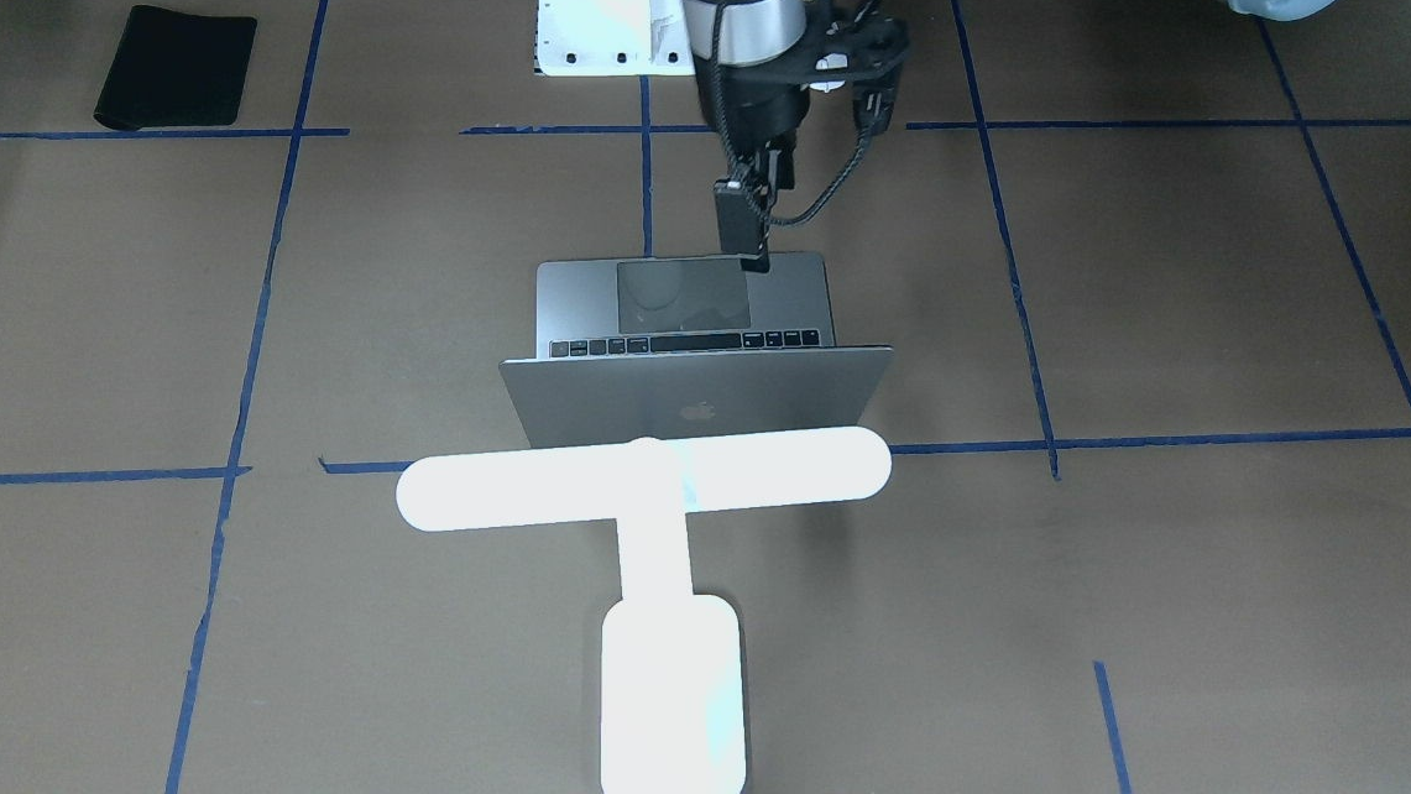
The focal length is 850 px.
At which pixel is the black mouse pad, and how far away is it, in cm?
(170, 68), 100.2 cm
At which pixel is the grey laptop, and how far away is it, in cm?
(644, 345), 87.5 cm
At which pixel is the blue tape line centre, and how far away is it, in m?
(647, 182), 0.965 m
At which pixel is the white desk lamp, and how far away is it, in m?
(673, 699), 0.427 m
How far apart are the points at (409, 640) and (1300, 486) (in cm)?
86.9
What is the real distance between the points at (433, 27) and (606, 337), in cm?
48.3
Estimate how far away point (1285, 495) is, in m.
0.848
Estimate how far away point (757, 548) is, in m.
0.807
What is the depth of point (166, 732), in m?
0.721
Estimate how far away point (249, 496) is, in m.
0.807
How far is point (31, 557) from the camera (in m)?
0.777
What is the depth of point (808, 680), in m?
0.757
